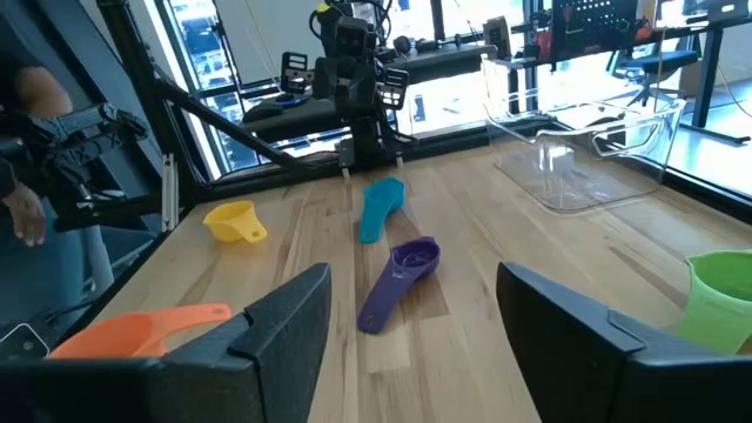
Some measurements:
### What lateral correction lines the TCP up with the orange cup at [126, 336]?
For the orange cup at [126, 336]: 23.4 centimetres to the left.

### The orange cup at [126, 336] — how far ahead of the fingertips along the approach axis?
17.3 centimetres forward.

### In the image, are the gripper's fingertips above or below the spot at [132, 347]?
In the image, the gripper's fingertips are above the spot at [132, 347].

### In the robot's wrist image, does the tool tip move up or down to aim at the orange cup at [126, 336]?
In the picture, down.

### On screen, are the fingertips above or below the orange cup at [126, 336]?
In the photo, the fingertips are above the orange cup at [126, 336].

